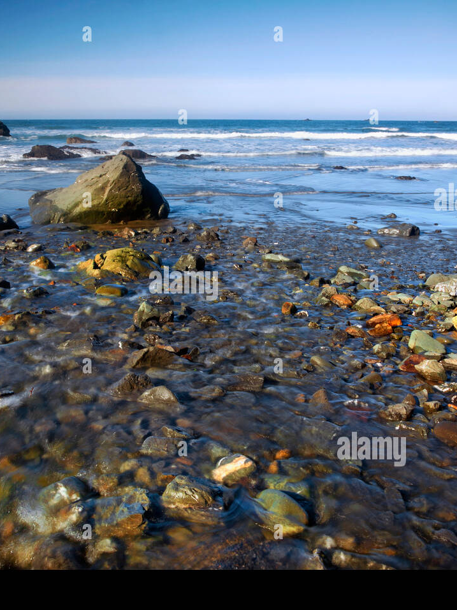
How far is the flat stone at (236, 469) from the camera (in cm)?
320.1
